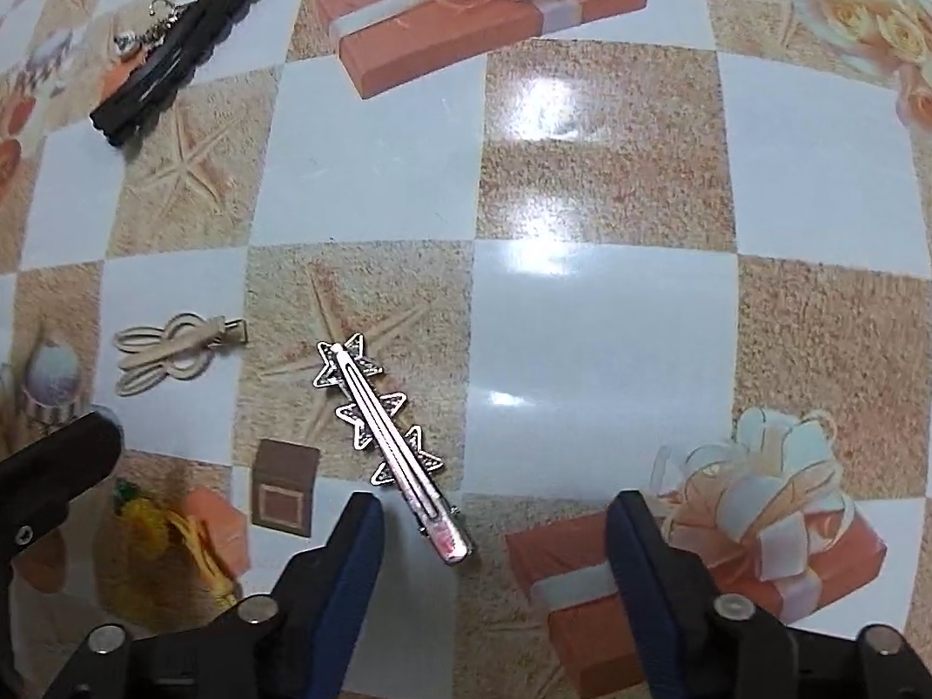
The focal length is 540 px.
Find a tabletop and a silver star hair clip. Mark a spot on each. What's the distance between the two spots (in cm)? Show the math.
Tabletop: pixel (593, 318), depth ≈ 12.8 cm
Silver star hair clip: pixel (385, 446), depth ≈ 13.0 cm
Offset in the image plane ≈ 6.0 cm
Depth offset = 13.0 - 12.8 = 0.2 cm
Total distance = sqrt(offset in the image plane^2 + depth offset^2) = sqrt(6.0^2 + 0.2^2) = 6.0 cm
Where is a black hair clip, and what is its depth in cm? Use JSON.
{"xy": [177, 46], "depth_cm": 14.3}
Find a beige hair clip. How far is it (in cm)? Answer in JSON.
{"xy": [177, 352], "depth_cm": 14.3}
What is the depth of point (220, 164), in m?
0.144
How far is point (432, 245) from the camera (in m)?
0.134
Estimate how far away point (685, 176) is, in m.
0.127
